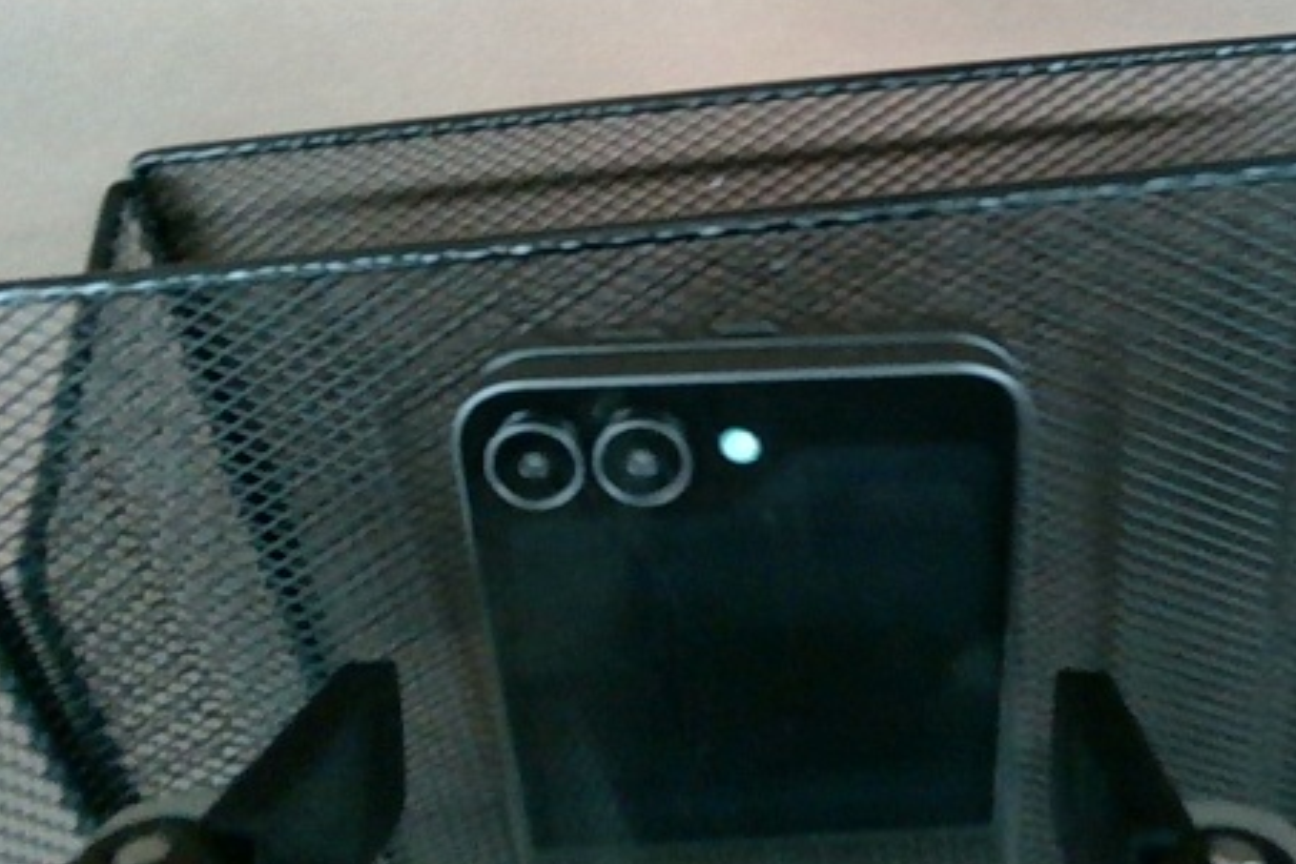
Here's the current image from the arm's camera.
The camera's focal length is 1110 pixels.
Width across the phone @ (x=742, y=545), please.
Around 69 millimetres across.
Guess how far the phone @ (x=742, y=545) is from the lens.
Somewhere near 144 millimetres.
